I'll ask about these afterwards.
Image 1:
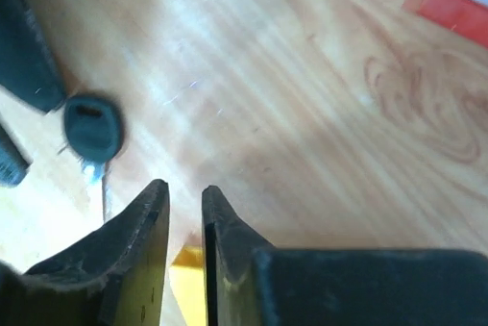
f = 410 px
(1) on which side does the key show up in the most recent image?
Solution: left
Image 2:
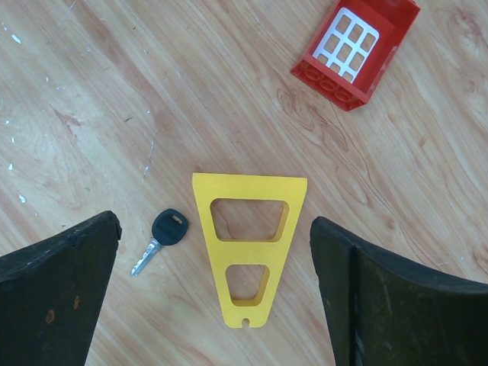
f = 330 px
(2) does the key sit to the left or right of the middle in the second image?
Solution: left
